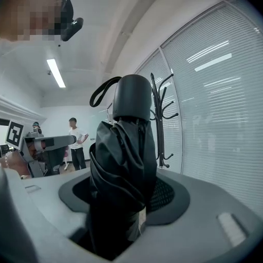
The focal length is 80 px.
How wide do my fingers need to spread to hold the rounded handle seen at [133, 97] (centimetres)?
Maybe 4.9cm.
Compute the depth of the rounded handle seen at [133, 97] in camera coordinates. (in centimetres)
8.9cm, roughly.
